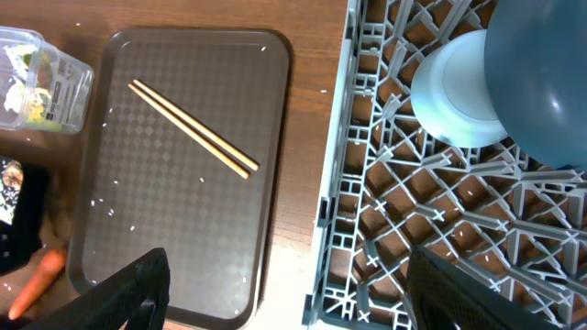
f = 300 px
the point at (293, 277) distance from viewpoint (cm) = 38.7
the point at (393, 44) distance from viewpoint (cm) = 37.4
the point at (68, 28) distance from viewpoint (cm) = 49.4
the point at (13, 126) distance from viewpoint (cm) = 37.3
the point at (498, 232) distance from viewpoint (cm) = 33.3
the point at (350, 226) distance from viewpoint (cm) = 36.8
